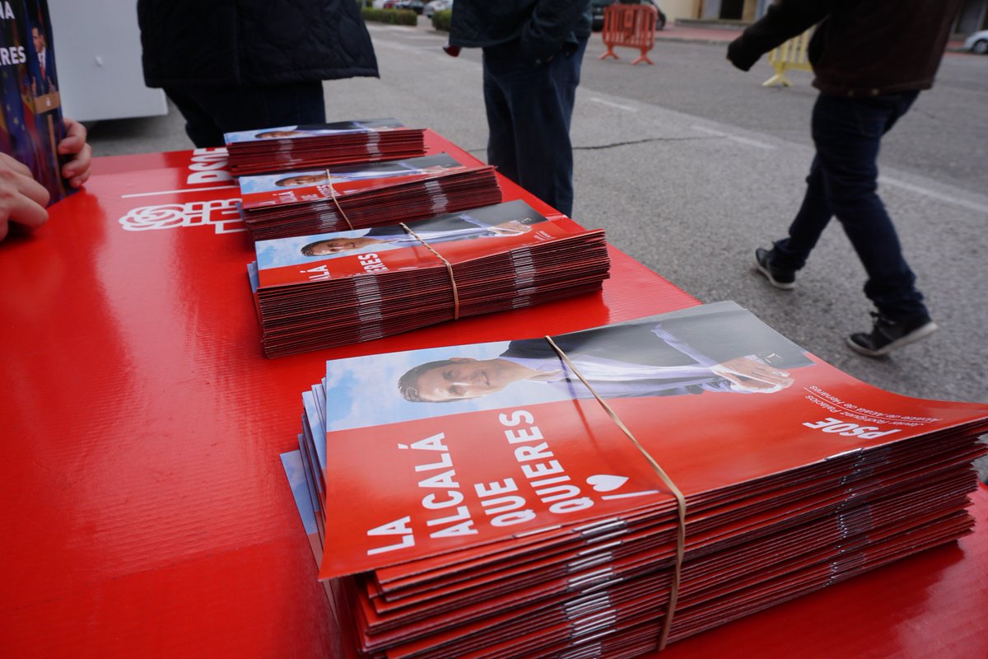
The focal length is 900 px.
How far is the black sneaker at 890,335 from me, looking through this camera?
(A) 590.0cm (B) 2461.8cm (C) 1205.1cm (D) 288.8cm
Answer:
D
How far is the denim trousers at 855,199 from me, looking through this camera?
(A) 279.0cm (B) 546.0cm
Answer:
A
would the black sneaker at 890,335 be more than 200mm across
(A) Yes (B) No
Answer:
B
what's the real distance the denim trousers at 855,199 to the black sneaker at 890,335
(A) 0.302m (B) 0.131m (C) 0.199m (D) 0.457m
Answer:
D
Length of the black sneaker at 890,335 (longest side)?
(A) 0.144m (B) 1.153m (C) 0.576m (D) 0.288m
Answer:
D
